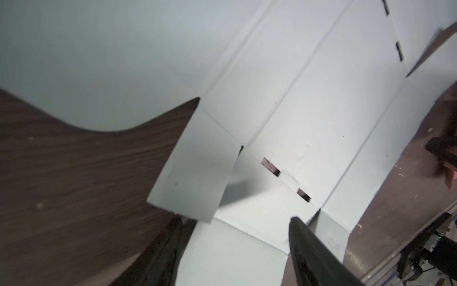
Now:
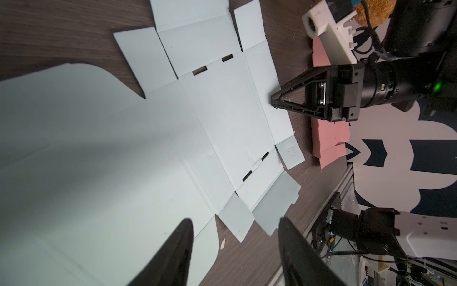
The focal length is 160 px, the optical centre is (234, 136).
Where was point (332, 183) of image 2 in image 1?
[445, 202]
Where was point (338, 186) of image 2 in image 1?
[451, 206]
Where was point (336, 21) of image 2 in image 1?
moved
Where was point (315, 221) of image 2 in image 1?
[408, 243]
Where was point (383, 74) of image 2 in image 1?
out of view
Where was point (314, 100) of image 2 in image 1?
moved
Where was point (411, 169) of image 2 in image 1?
out of view
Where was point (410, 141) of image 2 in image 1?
out of view
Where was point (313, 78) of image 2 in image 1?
moved
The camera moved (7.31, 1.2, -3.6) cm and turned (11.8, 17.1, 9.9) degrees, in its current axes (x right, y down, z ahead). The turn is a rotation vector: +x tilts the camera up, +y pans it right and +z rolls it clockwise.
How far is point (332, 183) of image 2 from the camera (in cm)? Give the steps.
Same point in image 1: (445, 202)
Lens distortion: small
Corrected for the turn = (445, 202) rotated by (-11.8, -17.1, -9.9) degrees = (366, 192)
Shift in x = 366 − 332 = 34 px
Pixels from centre = 366 − 234 = 132 px
Depth = (focal length × move right − pixels from centre × move ahead) / shift = (160 × 7.31 − 132 × (-3.6)) / 34 = (1169.6 − (-475.2)) / 34 = 1644.8 / 34 = 48.4 cm
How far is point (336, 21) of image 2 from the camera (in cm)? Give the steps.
Same point in image 1: it moved, so can't triangulate
Depth ≈ 19.4 cm
